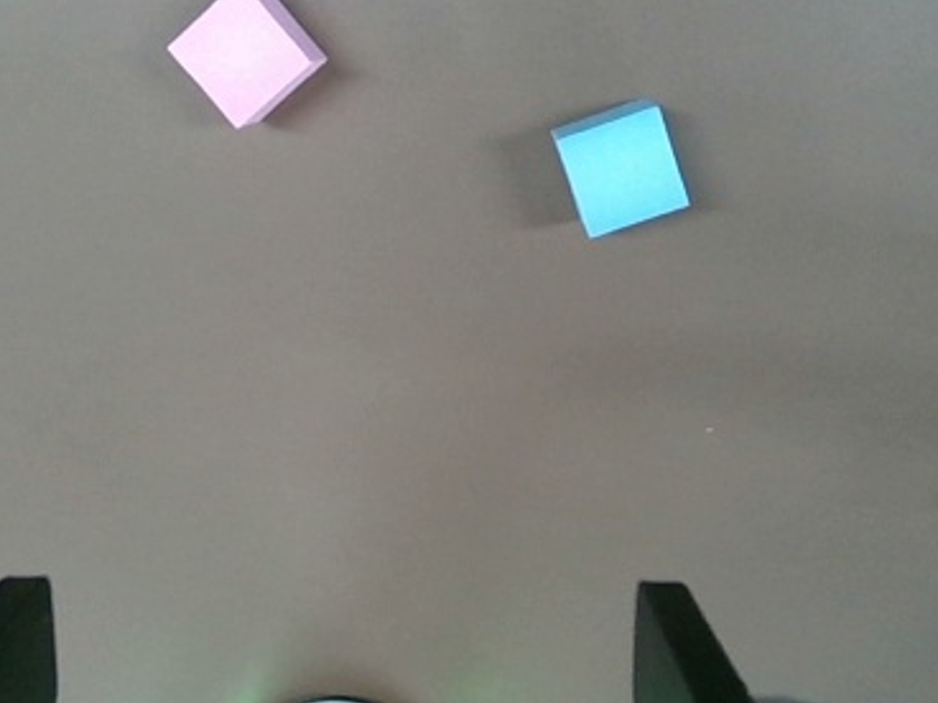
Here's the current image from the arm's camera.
Taken left-right from the claw, the blue block at (615, 154) is located 0.128 meters right.
The lateral correction needed for the pink block at (248, 52) is to the left.
To bring the jaws onto the pink block at (248, 52) vertically in the wrist view, the gripper should travel 0.149 meters up.
